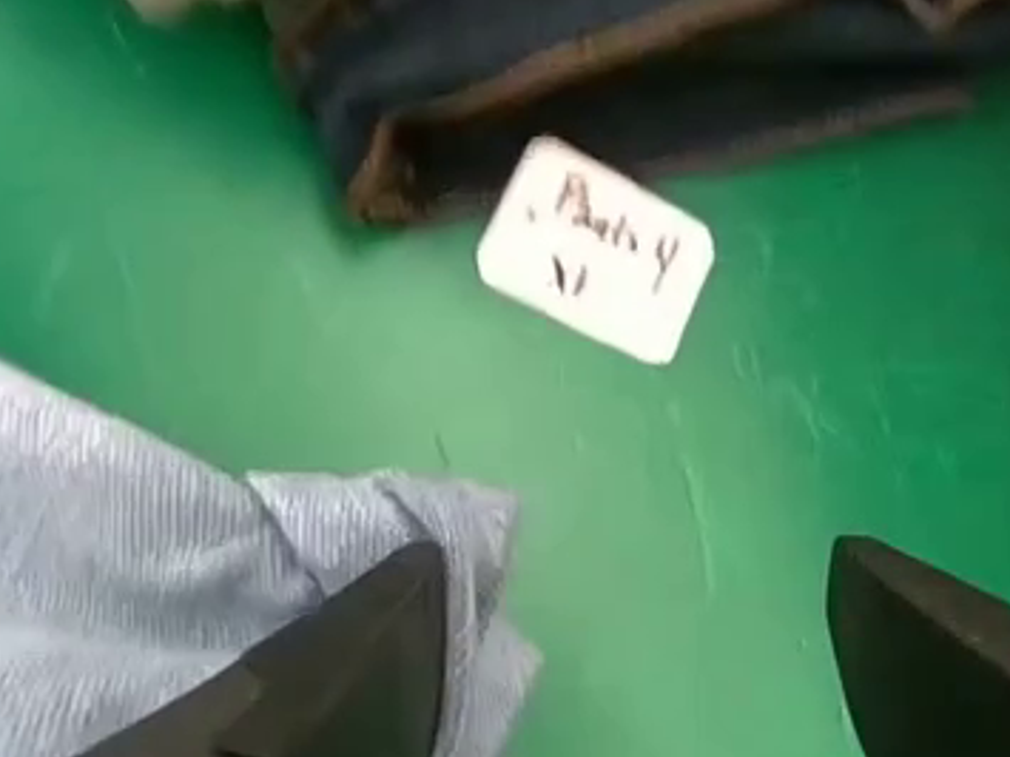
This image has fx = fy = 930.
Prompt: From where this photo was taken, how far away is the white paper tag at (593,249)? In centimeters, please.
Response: 21.0 cm

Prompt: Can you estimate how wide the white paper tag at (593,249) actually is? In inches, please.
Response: 2.0 in

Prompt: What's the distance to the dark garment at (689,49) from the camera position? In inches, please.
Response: 7.3 in

